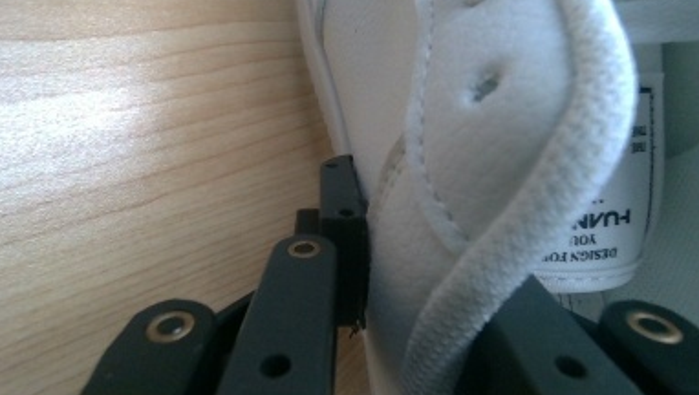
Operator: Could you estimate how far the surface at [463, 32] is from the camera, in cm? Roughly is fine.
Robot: 7
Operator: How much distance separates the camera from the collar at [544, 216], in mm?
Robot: 56
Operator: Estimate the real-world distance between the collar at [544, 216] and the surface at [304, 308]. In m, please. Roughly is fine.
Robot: 0.04
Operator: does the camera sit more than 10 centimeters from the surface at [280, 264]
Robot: no
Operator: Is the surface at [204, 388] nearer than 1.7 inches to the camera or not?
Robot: no
